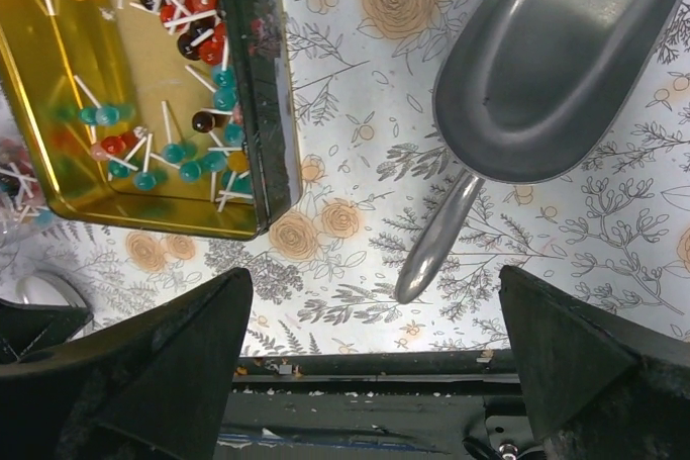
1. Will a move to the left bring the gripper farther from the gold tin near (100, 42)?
No.
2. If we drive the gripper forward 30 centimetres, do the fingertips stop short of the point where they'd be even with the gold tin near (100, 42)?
No.
